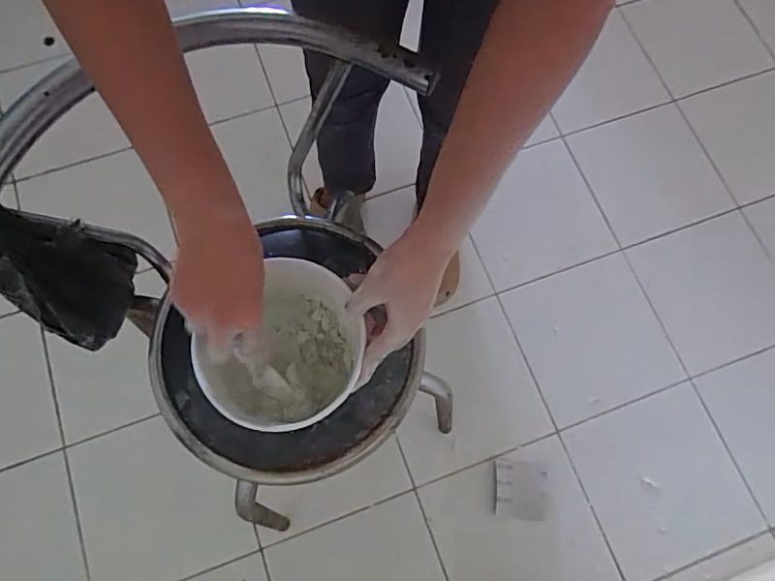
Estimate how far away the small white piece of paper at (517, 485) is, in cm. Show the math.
Edge pixels: (520, 460), (520, 519)
Real size: about 11.3 cm
Size in the image = 519 - 460 = 59 px
Focal length: about 550 px
Distance = focal length * real size / size in the image = 550 * 11.3 / 59 = 105.3 cm
